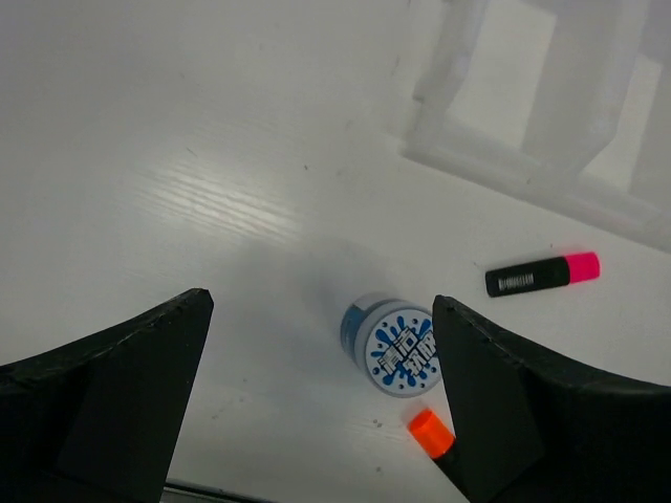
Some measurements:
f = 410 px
| the pink marker near (541, 275) depth from viewpoint (cm) | 35.6 |
| the pink marker near (541, 275) span across (cm) | 2.6 |
